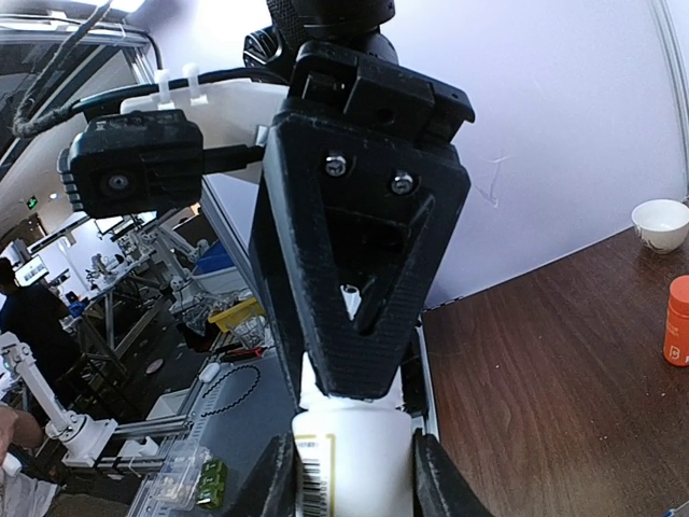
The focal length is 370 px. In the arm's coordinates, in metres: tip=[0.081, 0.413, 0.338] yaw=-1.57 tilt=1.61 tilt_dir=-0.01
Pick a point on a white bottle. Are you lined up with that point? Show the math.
White bottle: pixel (350, 474)
Going straight down, the gripper lands at: (355, 451)
Offset right in the picture ~ 0.003 m
Offset up in the picture ~ -0.016 m
Picture right, in the arm's axes = (cos(yaw), sin(yaw)) = (cos(-1.57), sin(-1.57)) = (0.001, -1.000)
Picture up, in the arm's axes = (-sin(yaw), cos(yaw)) = (1.000, 0.001)
Move = offset right * picture right + offset up * picture up = 0.003 * (0.001, -1.000) + (-0.016) * (1.000, 0.001) = (-0.016, -0.003) m
New position = tip + move = (0.081, 0.413) + (-0.016, -0.003) = (0.065, 0.410) m
Length of the move = sqrt((-0.016)**2 + (-0.003)**2) = 0.016 m
Lined up (within 0.02 m)? 0.016 < 0.02, so yes
